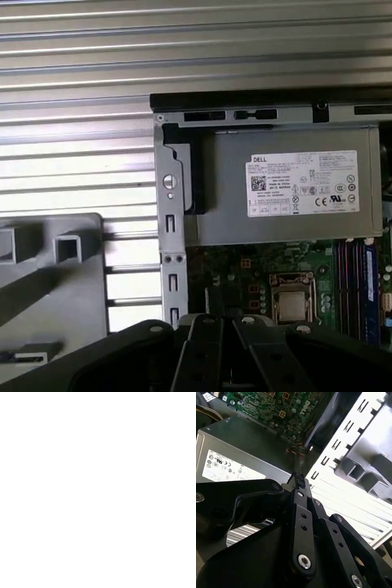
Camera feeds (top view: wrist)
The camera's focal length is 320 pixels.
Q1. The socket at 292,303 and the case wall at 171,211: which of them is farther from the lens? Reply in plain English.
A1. Between the socket at 292,303 and the case wall at 171,211, the greater distance from the camera belongs to the socket.

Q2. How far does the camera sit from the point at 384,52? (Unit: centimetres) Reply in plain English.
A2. The distance from the camera to the point at 384,52 is 37.1 cm.

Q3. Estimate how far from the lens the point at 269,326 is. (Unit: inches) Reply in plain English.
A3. Relative to the camera, the point at 269,326 sits at a depth of 4.4 in.

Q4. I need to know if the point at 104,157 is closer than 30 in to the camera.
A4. Yes

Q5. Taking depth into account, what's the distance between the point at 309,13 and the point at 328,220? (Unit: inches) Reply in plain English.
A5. From the point at 309,13 to the point at 328,220 it is 10.8 in.

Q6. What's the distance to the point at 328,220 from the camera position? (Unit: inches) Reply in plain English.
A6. The z-distance from the camera to the point at 328,220 is 8.8 in.

